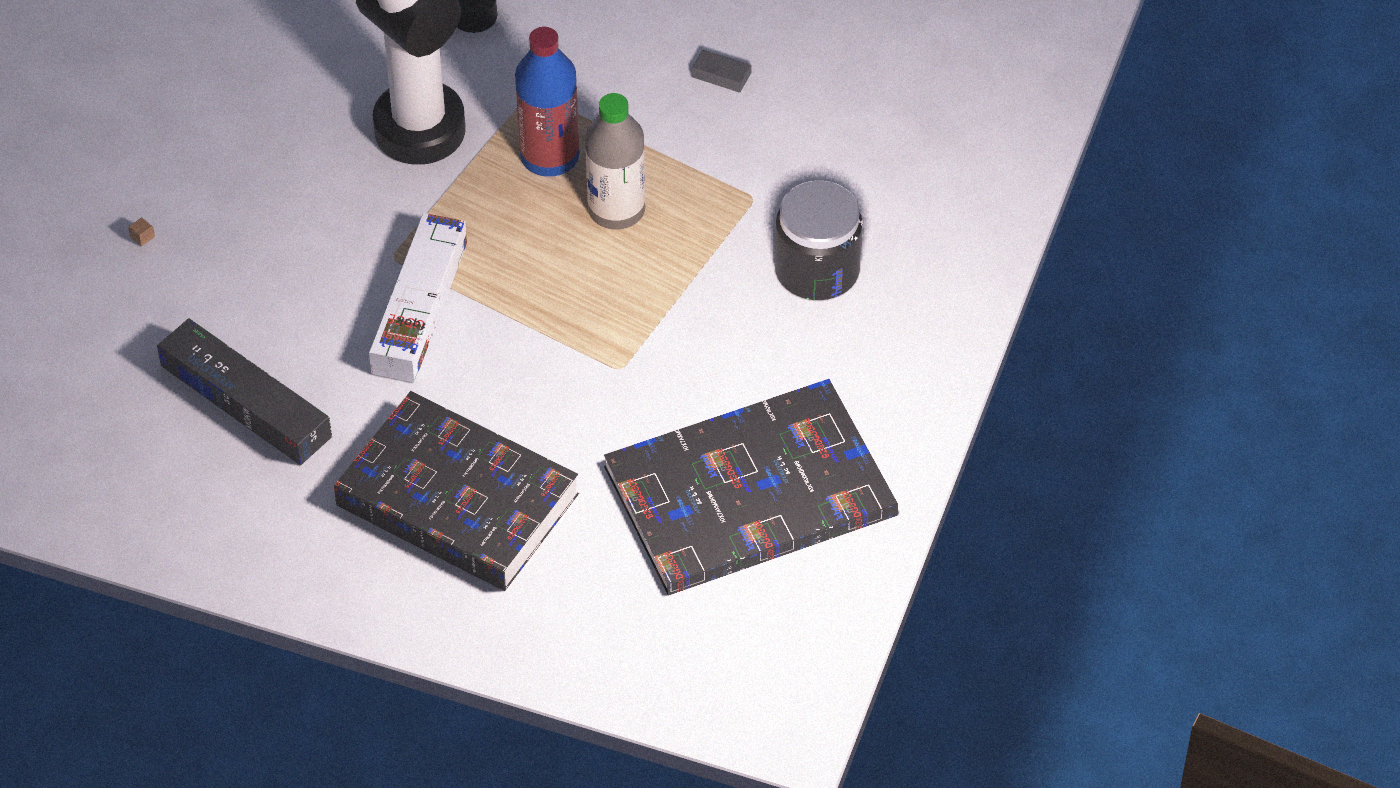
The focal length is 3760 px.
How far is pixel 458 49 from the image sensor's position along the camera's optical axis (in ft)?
13.417

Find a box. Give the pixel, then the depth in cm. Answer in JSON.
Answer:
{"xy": [418, 298], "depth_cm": 383.3}

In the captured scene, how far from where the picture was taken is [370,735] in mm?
4320

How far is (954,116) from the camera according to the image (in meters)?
4.031

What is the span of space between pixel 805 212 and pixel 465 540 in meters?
0.496

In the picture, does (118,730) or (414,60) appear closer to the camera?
(414,60)

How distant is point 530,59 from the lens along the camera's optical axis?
3.867 meters

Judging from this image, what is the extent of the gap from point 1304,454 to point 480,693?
4.472ft

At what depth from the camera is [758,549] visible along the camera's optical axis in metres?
3.670

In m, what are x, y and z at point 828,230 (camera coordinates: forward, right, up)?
(3.810, 0.130, 0.166)

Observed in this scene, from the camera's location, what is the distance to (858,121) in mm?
4027

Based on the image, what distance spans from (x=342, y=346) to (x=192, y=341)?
15.4cm

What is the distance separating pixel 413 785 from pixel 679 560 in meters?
0.746

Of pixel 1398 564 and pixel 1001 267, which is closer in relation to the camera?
pixel 1001 267

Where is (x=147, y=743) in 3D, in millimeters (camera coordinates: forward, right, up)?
(4314, -634, -401)

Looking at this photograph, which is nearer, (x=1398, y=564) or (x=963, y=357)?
(x=963, y=357)

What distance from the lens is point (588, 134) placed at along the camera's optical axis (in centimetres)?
385.5

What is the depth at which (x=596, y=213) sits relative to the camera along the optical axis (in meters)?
3.927
